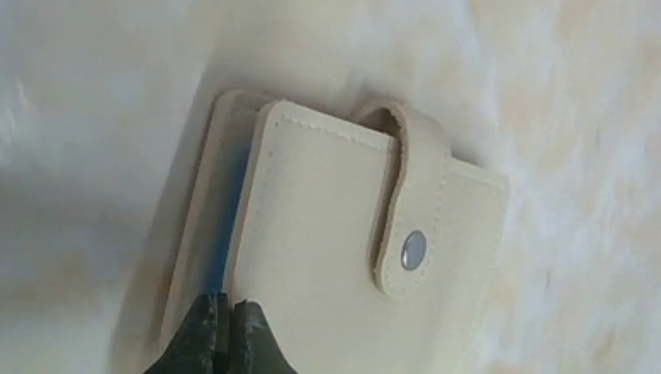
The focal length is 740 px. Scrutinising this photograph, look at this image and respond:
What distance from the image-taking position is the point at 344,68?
18.1 cm

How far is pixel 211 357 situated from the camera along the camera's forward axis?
0.10 meters

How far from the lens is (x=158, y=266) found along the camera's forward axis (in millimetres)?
158

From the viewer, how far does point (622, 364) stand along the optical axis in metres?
0.37

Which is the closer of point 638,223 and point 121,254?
point 121,254

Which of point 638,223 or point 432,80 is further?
point 638,223

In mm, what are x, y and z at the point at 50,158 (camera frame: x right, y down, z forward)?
(-53, -5, 133)

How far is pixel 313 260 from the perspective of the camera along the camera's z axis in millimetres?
169

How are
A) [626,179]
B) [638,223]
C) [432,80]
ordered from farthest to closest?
1. [638,223]
2. [626,179]
3. [432,80]

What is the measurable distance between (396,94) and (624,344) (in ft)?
0.74

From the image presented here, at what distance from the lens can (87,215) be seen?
0.466ft

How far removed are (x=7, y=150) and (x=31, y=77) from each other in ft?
0.05

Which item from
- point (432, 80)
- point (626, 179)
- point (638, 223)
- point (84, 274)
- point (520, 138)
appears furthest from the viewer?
point (638, 223)

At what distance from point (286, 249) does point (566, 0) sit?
132mm

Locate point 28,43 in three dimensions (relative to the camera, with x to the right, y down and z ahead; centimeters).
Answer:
(-5.3, -2.5, 12.4)

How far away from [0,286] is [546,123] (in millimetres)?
183

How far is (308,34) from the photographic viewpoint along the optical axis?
170mm

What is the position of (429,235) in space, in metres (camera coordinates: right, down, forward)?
(0.025, 0.013, 0.197)

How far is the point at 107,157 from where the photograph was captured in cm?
14.2

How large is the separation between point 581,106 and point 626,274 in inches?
4.15

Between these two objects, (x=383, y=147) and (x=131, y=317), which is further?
(x=383, y=147)

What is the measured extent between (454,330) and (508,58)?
3.22 inches

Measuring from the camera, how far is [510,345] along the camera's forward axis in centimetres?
28.2
